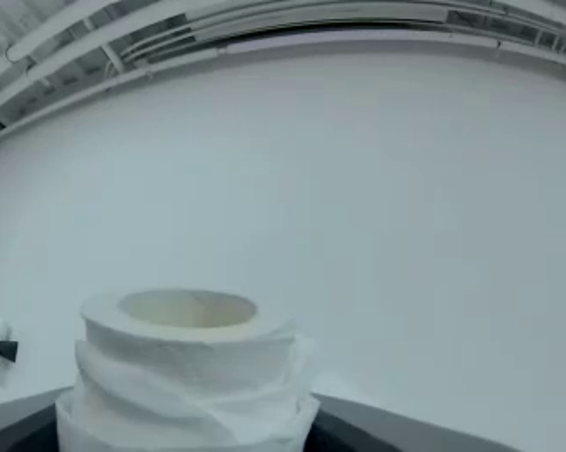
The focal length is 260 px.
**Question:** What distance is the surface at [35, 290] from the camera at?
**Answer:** Roughly 0.745 m from the viewpoint.

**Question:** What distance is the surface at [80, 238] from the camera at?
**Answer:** Roughly 0.837 m from the viewpoint.

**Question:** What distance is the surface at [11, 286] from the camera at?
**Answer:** Roughly 0.750 m from the viewpoint.

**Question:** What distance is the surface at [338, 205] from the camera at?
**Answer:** Roughly 0.839 m from the viewpoint.

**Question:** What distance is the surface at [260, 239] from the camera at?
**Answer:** Roughly 0.803 m from the viewpoint.

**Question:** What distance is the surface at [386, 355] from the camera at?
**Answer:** Roughly 0.657 m from the viewpoint.

